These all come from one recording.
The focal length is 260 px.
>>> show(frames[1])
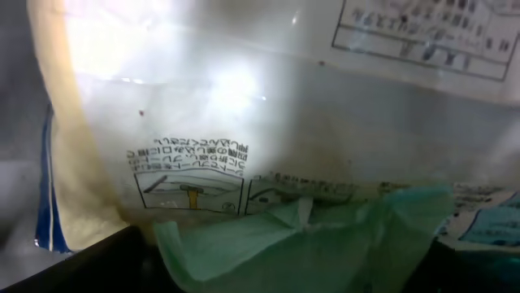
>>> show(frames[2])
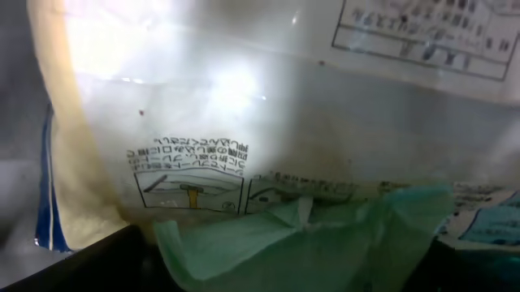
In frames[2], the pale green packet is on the right.
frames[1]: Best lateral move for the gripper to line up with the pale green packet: right.
